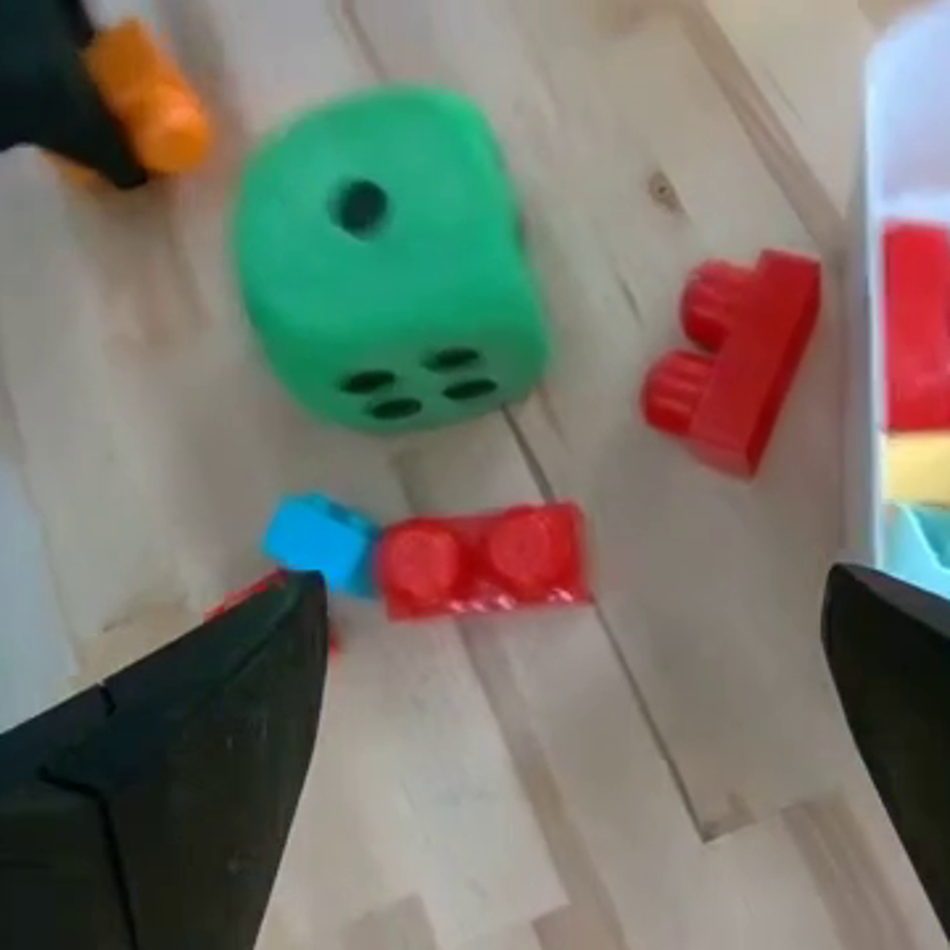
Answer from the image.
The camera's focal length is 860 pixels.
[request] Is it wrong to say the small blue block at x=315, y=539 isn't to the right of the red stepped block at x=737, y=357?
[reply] no
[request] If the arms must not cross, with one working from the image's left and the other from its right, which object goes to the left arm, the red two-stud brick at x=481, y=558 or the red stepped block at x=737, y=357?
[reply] the red two-stud brick
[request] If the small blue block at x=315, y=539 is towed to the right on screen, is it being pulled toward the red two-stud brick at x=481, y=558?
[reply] yes
